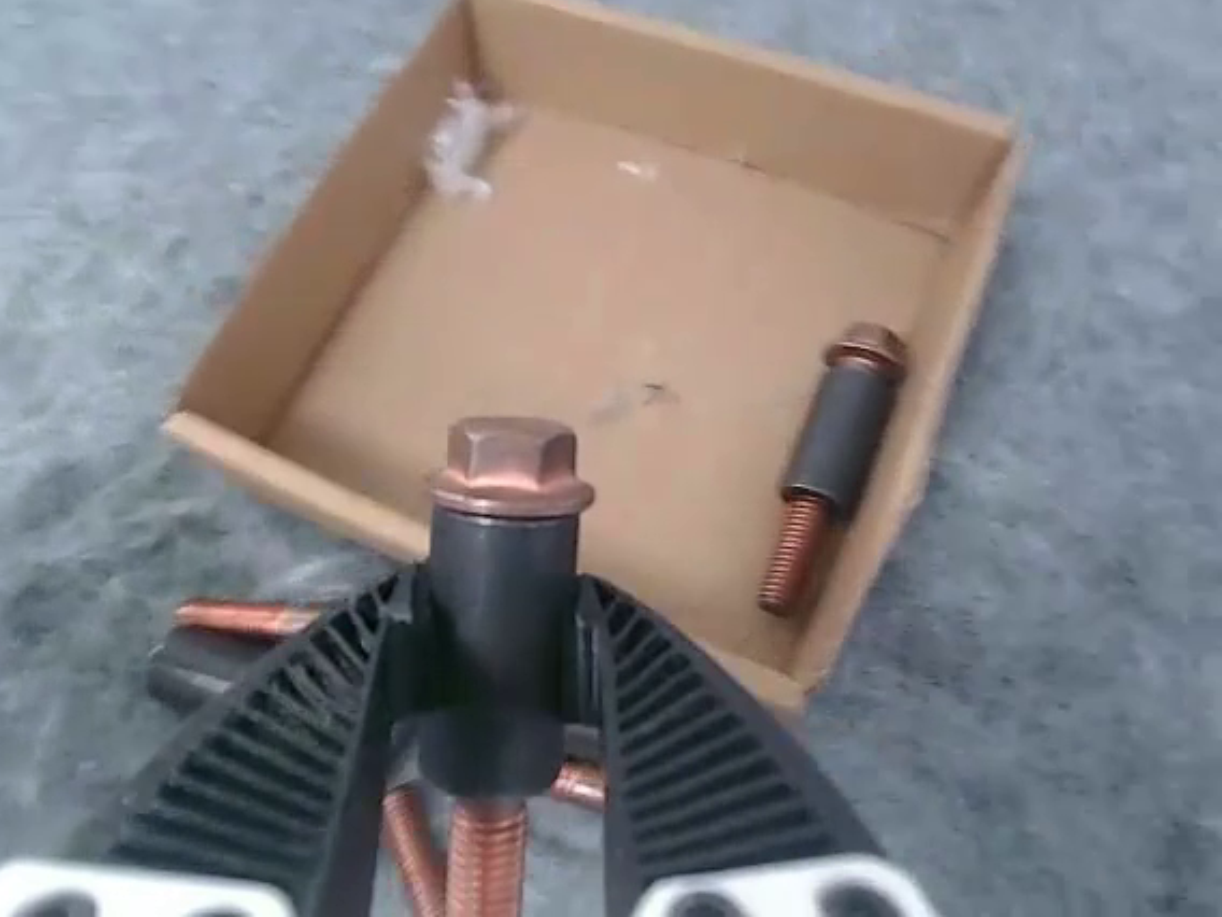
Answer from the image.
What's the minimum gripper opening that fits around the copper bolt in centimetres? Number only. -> 1.5
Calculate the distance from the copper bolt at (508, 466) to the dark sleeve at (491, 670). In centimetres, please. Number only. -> 2.4
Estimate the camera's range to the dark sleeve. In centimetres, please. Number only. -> 11.5
